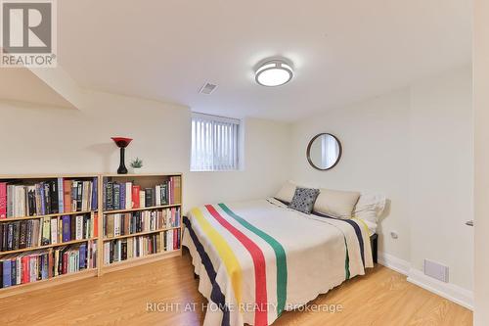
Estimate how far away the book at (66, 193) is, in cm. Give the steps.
Edges: (67, 179), (66, 212)
Physical size ≈ 33.1 cm
Apparent size = √((67 - 66)² + (212 - 179)²) = 33 px
Focal length ≈ 190 px
Distance = focal length × physical size / apparent size = 190 × 33.1 / 33 = 190.6 cm
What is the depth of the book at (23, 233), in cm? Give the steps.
Edges: (24, 220), (22, 248)
Physical size ≈ 25.5 cm
Apparent size = √((24 - 22)² + (248 - 220)²) = 28 px
Distance = focal length × physical size / apparent size = 190 × 25.5 / 28 = 173.0 cm
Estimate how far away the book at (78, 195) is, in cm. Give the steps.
Edges: (78, 182), (78, 211)
Physical size ≈ 29.2 cm
Apparent size = 211 - 182 = 29 px
Distance = focal length × physical size / apparent size = 190 × 29.2 / 29 = 191.3 cm
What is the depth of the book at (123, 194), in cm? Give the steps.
Edges: (123, 183), (122, 209)
Physical size ≈ 30.1 cm
Apparent size = √((123 - 122)² + (209 - 183)²) = 26 px
Distance = focal length × physical size / apparent size = 190 × 30.1 / 26 = 220.0 cm
